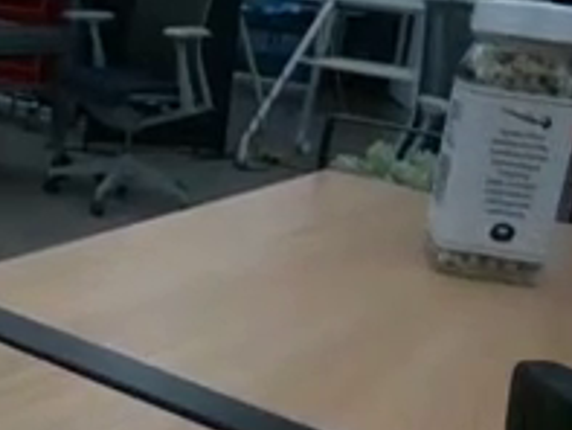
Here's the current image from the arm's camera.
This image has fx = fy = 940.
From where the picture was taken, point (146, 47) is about 354.6 centimeters away.
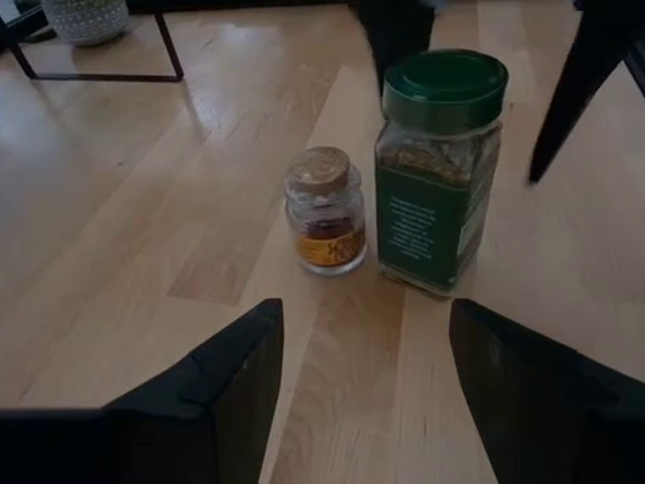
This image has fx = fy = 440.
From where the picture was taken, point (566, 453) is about 6.3 centimeters away.
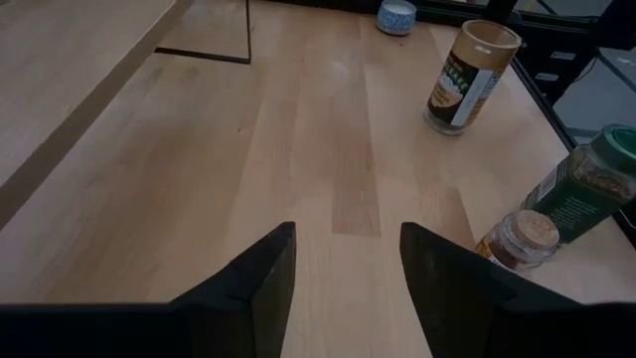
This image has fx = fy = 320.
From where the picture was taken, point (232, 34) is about 47.7 centimeters away.
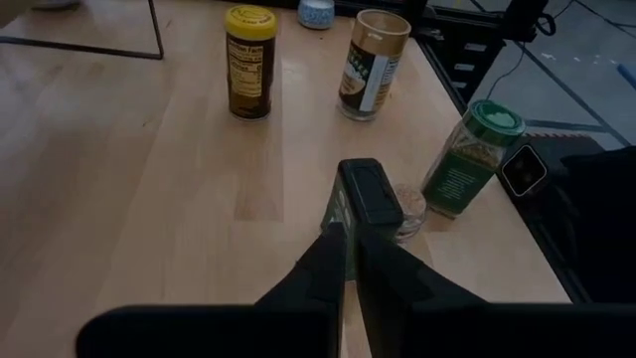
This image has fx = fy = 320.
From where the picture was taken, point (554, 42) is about 305.7 centimeters away.
